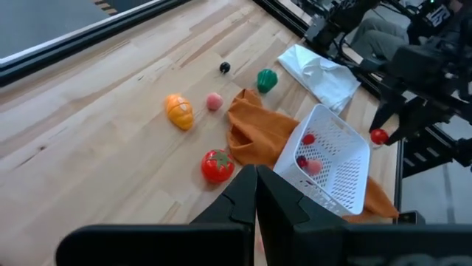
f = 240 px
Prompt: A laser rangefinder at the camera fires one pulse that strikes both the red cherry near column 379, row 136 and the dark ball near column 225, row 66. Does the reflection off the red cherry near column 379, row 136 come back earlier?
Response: yes

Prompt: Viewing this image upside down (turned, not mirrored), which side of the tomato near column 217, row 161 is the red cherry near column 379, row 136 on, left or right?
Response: left

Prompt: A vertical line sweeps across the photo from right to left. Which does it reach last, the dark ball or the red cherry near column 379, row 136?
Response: the dark ball

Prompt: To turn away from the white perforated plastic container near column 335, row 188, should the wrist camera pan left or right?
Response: left

